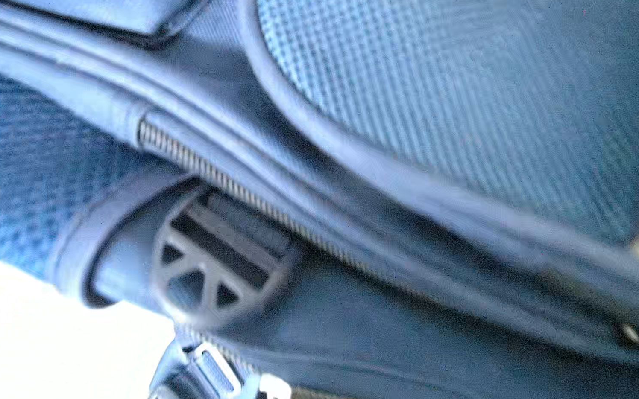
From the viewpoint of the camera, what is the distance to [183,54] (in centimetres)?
6.5

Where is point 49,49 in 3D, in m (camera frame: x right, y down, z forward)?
(-0.060, -0.031, 0.059)

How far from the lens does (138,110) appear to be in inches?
2.28

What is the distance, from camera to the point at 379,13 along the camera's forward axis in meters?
0.06

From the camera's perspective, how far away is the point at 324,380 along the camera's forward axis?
0.234 ft

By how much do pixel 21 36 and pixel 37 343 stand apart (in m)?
0.23

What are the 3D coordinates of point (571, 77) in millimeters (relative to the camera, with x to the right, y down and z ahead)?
(49, -22, 59)

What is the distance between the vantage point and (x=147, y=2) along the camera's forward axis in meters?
0.06

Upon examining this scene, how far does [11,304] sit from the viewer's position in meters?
0.19

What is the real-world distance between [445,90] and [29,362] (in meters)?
0.29

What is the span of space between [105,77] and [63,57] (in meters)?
0.01

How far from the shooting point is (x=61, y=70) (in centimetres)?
5.9

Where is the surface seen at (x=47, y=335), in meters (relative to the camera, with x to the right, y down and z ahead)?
(-0.189, 0.089, 0.188)

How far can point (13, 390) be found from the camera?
19.3 centimetres

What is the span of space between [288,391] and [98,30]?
0.300 feet

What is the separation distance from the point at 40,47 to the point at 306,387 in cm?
9.6

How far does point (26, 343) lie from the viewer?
0.624 ft

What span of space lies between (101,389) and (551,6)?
0.28 metres
